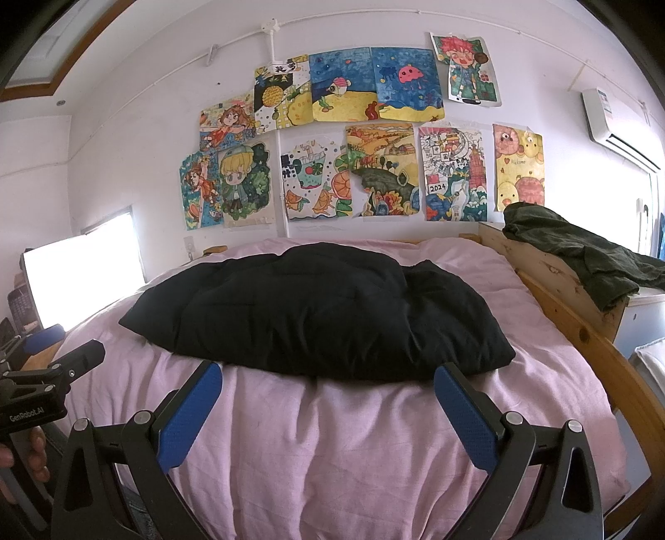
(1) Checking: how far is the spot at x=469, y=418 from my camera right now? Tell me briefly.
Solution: The estimated depth of the spot at x=469, y=418 from the camera is 0.072 meters.
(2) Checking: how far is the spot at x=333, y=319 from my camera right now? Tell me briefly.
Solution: The estimated depth of the spot at x=333, y=319 from the camera is 0.254 meters.
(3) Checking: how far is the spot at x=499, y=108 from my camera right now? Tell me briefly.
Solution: The estimated depth of the spot at x=499, y=108 from the camera is 0.670 meters.
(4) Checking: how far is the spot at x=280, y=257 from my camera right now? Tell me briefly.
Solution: The estimated depth of the spot at x=280, y=257 from the camera is 0.384 meters.
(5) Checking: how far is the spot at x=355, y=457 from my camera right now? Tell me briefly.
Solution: The estimated depth of the spot at x=355, y=457 from the camera is 0.185 meters.
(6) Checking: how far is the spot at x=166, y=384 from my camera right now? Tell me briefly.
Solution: The estimated depth of the spot at x=166, y=384 from the camera is 0.253 meters.
